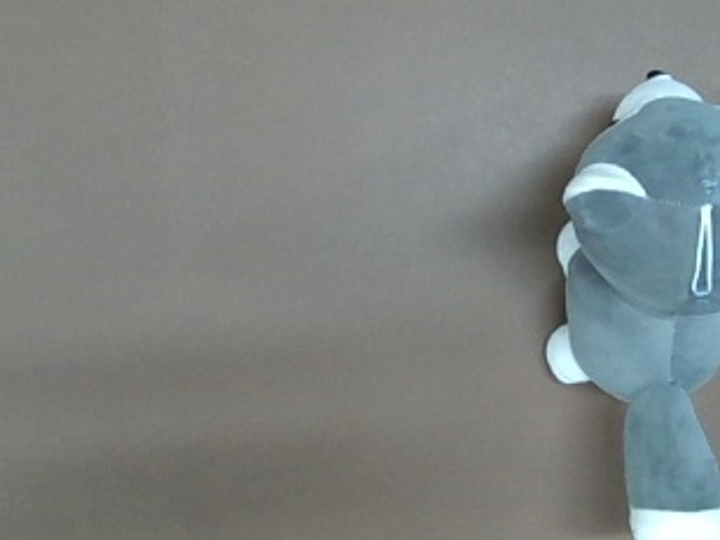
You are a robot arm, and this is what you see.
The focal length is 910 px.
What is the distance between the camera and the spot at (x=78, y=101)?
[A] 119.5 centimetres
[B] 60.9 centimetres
[B] 60.9 centimetres

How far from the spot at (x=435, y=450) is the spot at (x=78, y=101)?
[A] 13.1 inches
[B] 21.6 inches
[A] 13.1 inches

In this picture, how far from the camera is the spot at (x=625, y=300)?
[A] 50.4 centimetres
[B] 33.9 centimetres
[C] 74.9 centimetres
[A] 50.4 centimetres

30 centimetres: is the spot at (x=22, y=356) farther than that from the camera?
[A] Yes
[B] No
[A] Yes

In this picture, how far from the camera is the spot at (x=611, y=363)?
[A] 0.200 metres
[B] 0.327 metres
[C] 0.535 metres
[C] 0.535 metres

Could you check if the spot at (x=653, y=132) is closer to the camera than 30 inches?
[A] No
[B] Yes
[B] Yes

